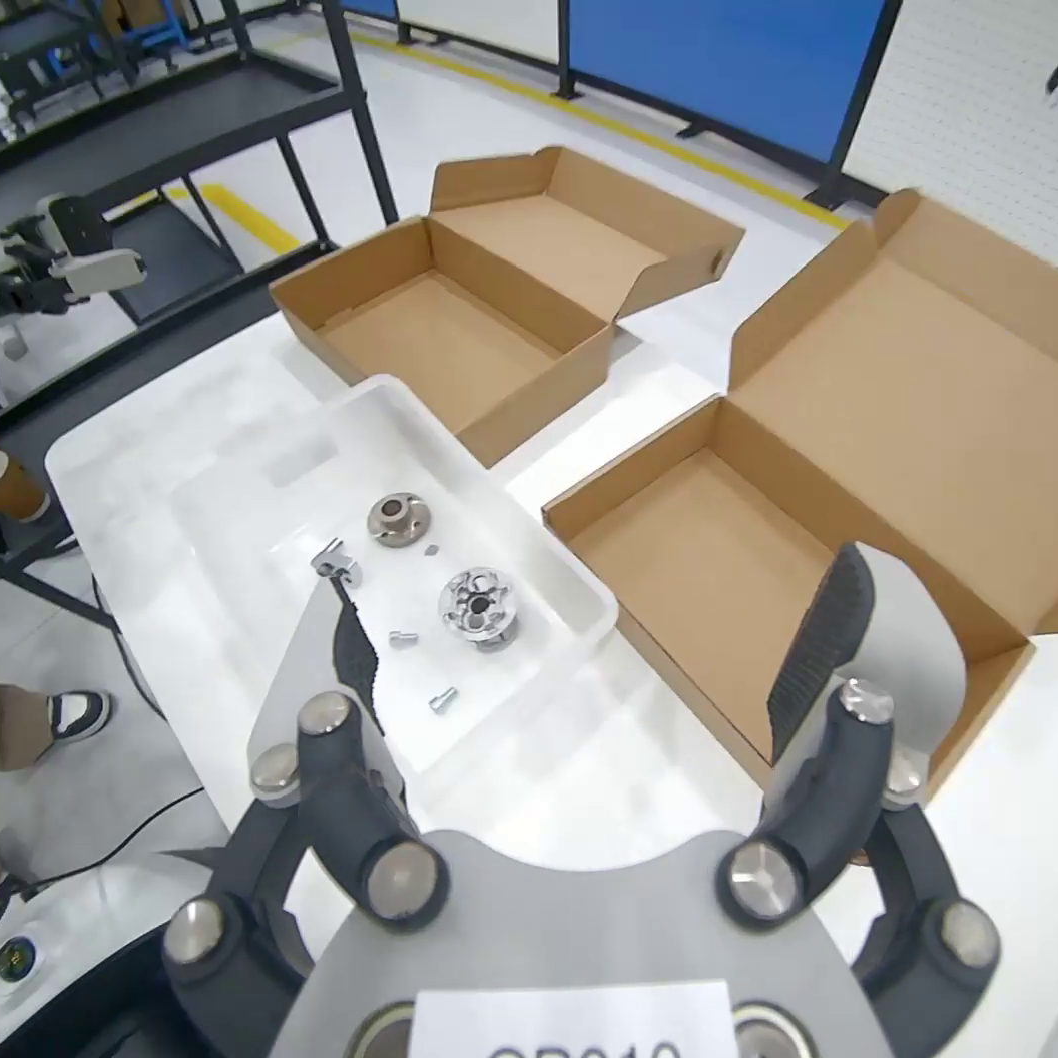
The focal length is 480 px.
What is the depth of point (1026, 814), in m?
0.336
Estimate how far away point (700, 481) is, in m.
0.465
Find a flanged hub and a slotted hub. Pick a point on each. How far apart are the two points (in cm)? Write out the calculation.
Flanged hub: pixel (400, 521), depth ≈ 42.2 cm
Slotted hub: pixel (479, 605), depth ≈ 36.3 cm
Offset in the image plane ≈ 10.6 cm
Depth offset = 42.2 - 36.3 = 5.9 cm
Straight-line distance = √(offset in the image plane² + depth offset²) = √(10.6² + 5.9²) = 12.1 cm
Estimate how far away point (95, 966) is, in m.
0.463
